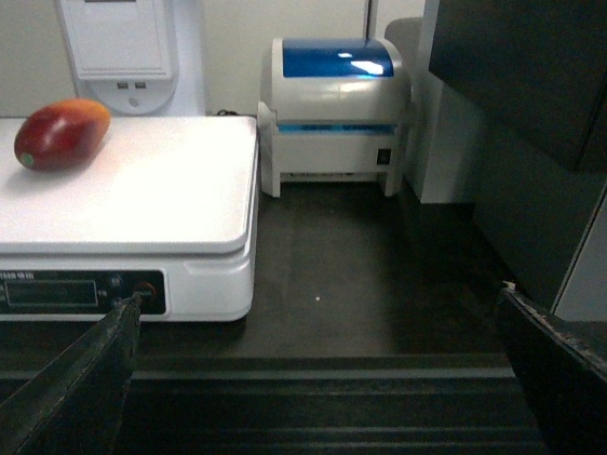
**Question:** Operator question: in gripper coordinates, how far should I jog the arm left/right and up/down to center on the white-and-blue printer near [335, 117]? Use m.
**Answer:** To center the white-and-blue printer near [335, 117] on the tool axis, the gripper moves 0.056 m right and 0.088 m down.

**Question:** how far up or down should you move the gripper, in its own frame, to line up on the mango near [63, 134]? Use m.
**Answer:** The TCP, moving up or down in the gripper's own frame to center on the mango near [63, 134], needs to go 0.063 m down.

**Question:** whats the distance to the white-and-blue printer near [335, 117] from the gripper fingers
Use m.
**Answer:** The fingertips are 0.425 m from the white-and-blue printer near [335, 117].

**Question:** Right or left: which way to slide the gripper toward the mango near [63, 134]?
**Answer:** Should be left.

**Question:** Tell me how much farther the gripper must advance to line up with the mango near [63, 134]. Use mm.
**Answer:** That'd be 286 mm.

